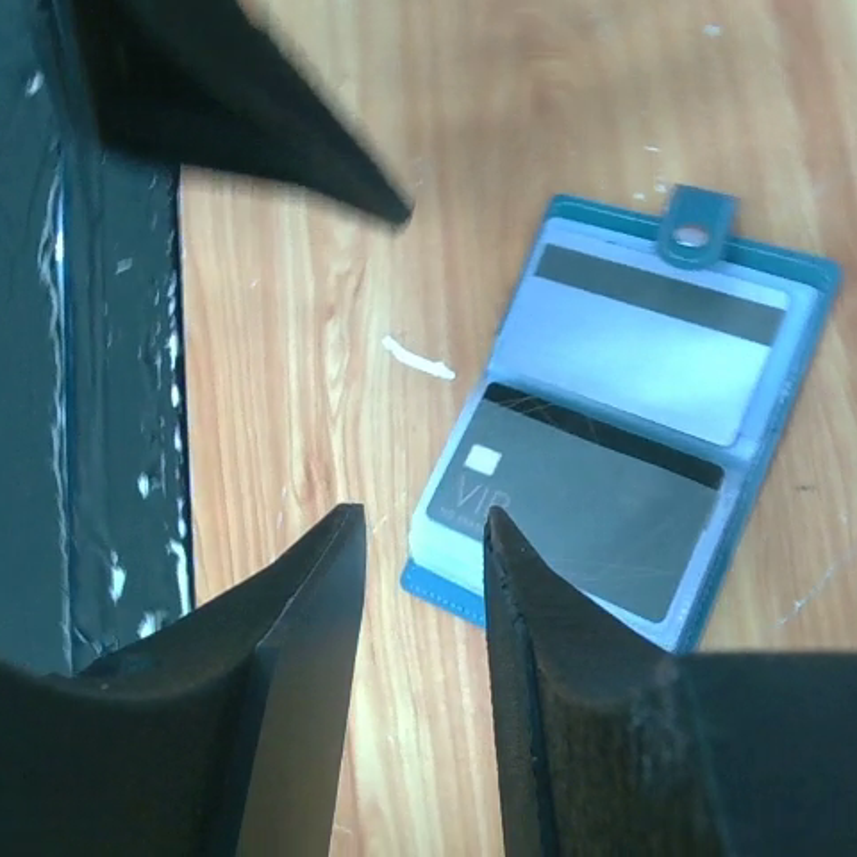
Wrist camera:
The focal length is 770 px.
**Question:** Would the right arm have the shorter reach to the grey VIP card at (604,495), if arms stood at the photo's left and right edges?
(1) no (2) yes
**Answer:** (2)

**Question:** In the camera image, which side of the grey VIP card at (604,495), right or left, is the one nearer the gripper?
(1) right (2) left
**Answer:** (2)

